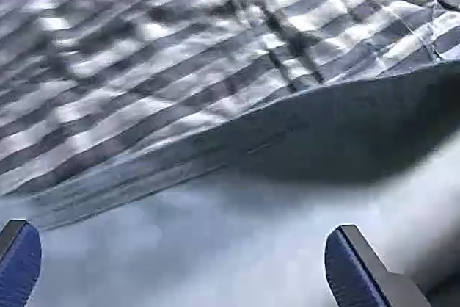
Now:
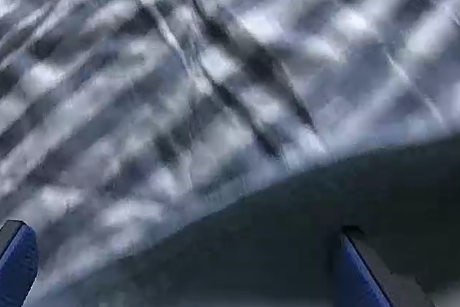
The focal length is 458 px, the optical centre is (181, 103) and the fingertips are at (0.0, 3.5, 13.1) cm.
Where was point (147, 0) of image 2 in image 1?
out of view
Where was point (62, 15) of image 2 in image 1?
out of view
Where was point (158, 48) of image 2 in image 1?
[236, 26]
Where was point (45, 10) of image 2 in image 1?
out of view
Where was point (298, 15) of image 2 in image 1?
[325, 21]
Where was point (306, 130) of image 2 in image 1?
[317, 83]
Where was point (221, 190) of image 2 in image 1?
[257, 107]
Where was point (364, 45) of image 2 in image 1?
[362, 46]
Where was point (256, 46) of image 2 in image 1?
[296, 33]
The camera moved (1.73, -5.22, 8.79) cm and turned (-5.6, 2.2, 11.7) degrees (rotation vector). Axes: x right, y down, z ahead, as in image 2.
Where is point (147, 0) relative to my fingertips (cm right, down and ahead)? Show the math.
Match in image 1: out of view, so can't triangulate
Depth ~ 16.6 cm
Right of the camera = (x - centre x) * depth / focal length = (147 - 181) * 16.6 / 458 = -1.2 cm
Down from the camera = (y - centre y) * depth / focal length = (0 - 103) * 16.6 / 458 = -3.7 cm
From the fingertips = (right, down, depth) - fingertips = (-1.2, -3.7, 16.6) - (0.0, 3.5, 13.1) = (-1.2, -7.2, 3.5) cm
Is that point where the fingertips would close? no
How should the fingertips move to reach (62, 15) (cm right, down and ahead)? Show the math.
Match in image 1: out of view, so can't triangulate
Depth ~ 17.5 cm
Right of the camera ~ -4.7 cm
Down from the camera ~ -3.5 cm
From the fingertips = (right, down, depth) - fingertips = (-4.7, -3.5, 17.5) - (0.0, 3.5, 13.1) = (-4.7, -7.0, 4.4) cm
Is that point where the fingertips would close? no
